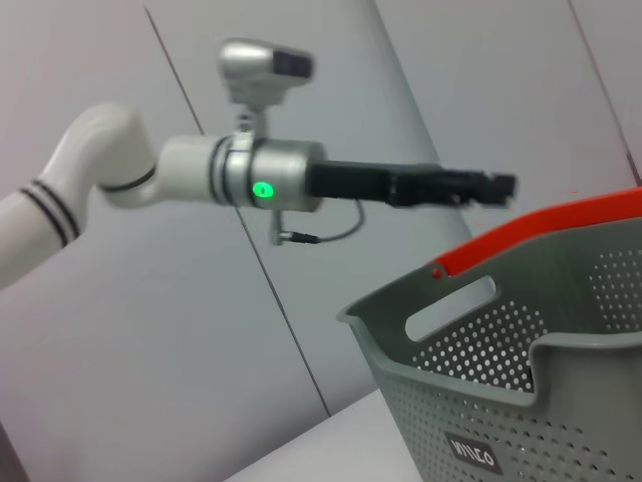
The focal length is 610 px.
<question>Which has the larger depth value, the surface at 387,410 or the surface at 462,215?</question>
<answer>the surface at 462,215</answer>
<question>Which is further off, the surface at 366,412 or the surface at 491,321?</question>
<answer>the surface at 366,412</answer>
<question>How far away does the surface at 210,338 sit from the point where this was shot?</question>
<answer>85.6 centimeters</answer>
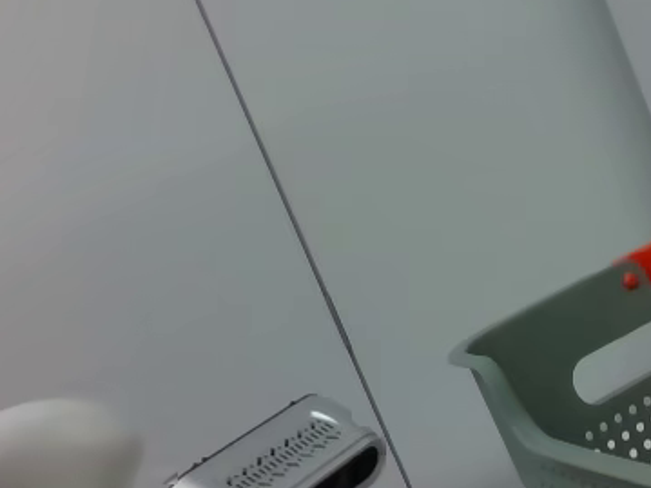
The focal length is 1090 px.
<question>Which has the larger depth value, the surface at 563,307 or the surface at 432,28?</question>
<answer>the surface at 432,28</answer>
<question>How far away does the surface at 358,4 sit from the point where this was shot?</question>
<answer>89.2 centimeters</answer>
